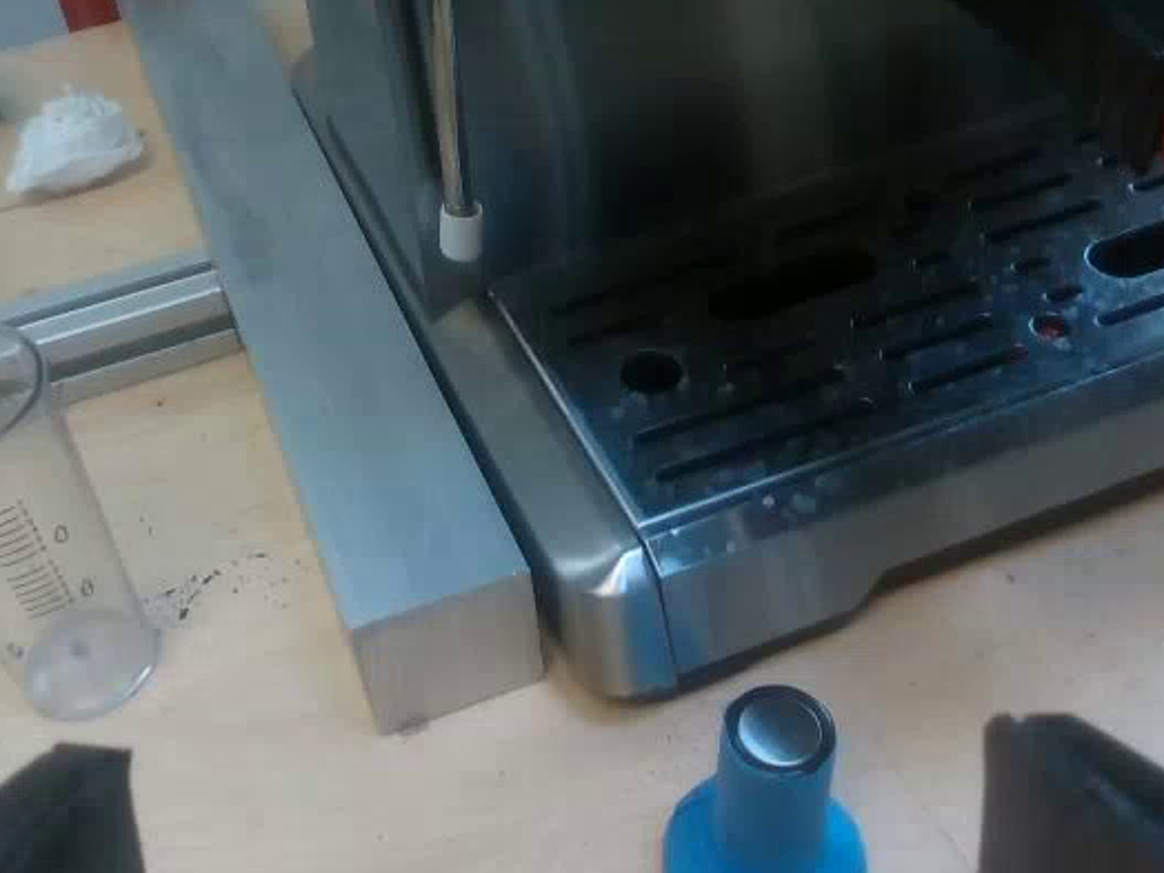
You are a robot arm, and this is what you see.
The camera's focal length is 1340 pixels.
the steam wand at pixel (x=447, y=109) distance to camera ... 37 centimetres
est. distance the steam wand at pixel (x=447, y=109) to the white crumpled scrap at pixel (x=72, y=138) ... 25 centimetres
farther from camera (the blue tamper at pixel (x=763, y=827) vs the long metal bar at pixel (x=340, y=423)) ... the long metal bar
the white crumpled scrap at pixel (x=72, y=138) long side ... 6 centimetres
camera range to the white crumpled scrap at pixel (x=72, y=138) ... 56 centimetres
